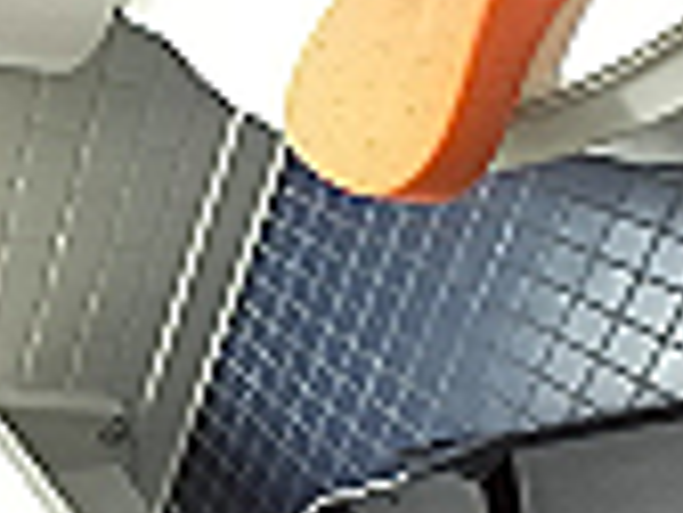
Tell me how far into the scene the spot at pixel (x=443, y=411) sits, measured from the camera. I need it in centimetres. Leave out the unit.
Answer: 94.4
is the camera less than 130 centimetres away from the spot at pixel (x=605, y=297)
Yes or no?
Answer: yes
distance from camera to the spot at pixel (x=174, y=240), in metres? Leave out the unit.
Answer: 1.121
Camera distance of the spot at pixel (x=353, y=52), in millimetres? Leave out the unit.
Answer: 386
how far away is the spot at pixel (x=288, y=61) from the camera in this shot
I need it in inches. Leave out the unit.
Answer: 21.9
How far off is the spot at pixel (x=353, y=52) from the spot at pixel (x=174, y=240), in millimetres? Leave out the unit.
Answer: 789
